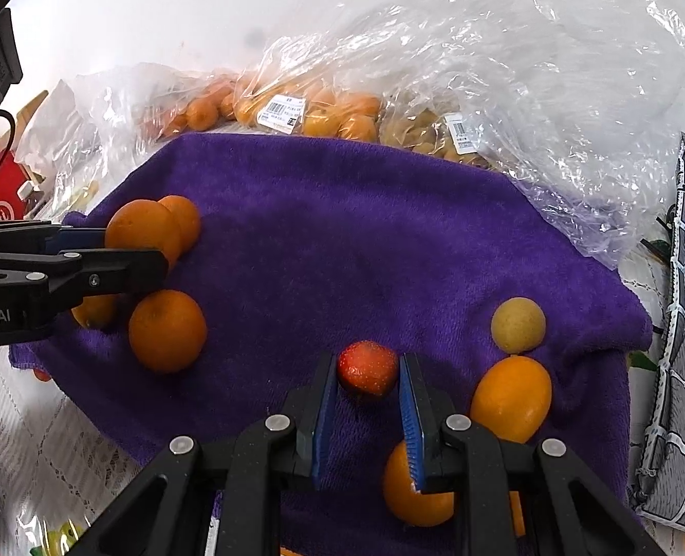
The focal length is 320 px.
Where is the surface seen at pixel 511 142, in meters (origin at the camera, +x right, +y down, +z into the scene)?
(0.110, -0.091, 0.175)

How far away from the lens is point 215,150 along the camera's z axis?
22.6 centimetres

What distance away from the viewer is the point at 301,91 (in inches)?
10.73

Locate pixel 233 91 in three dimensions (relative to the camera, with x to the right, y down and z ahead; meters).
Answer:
(-0.138, -0.228, 0.324)

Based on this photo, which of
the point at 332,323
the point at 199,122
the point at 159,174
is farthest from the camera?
the point at 199,122

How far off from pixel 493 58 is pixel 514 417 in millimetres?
238

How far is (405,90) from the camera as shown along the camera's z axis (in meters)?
0.240

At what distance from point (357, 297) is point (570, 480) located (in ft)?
0.414

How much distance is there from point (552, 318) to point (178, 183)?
0.915 feet

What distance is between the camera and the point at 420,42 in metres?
0.224

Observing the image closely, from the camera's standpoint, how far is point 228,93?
1.074ft

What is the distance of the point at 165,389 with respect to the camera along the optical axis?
0.131 metres

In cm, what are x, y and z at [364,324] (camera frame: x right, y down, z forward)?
(1.0, 2.2, 14.9)

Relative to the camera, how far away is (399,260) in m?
0.173

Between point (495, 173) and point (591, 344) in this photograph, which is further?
point (495, 173)

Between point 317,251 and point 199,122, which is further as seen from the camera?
point 199,122

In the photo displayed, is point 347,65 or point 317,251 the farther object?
point 347,65

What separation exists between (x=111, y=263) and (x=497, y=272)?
0.191 m

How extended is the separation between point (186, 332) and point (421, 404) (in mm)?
103

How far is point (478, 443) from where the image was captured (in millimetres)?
66

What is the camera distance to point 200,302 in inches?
6.42

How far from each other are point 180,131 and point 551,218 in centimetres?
37.7

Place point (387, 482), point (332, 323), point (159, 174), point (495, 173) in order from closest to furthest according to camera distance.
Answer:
point (387, 482) < point (332, 323) < point (495, 173) < point (159, 174)
